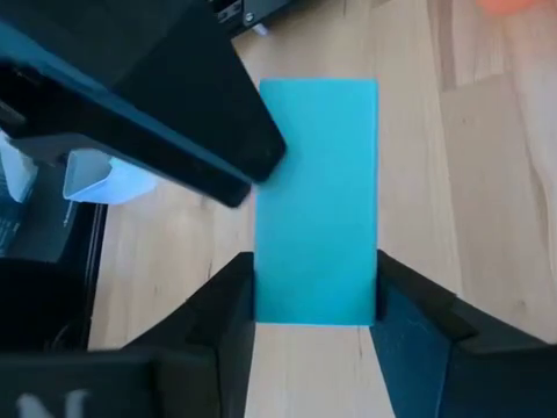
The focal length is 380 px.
**Question:** Compute the norm of the vector from the point at (258, 290) to the teal block at (316, 200). (Unit: inches) Tell me briefly.
**Answer:** About 1.1 inches apart.

**Question:** depth check: the point at (547, 203) vs the teal block at (316, 200), which is farther
Tell me briefly.
**Answer:** Looks like the point at (547, 203).

**Question:** Estimate depth: the point at (356, 333). (Unit: inches) Tell me briefly.
**Answer:** Somewhere near 10.9 inches.

**Question:** Based on this photo, what's the distance between the point at (238, 217) and the point at (49, 30) in inches? Answer in a sentence.
**Answer:** It's about 12.3 inches.

**Question:** Determine the distance from the point at (547, 203) to the point at (402, 24). (Unit: inches) Tell me briefly.
**Answer:** About 7.4 inches, straight-line.

**Question:** The point at (49, 30) vs the point at (238, 217): is the first one nearer the camera?
**Answer:** yes

**Question:** Depth ordering question: the point at (258, 290) in front of the point at (402, 24) relative to the camera?
**Answer:** yes

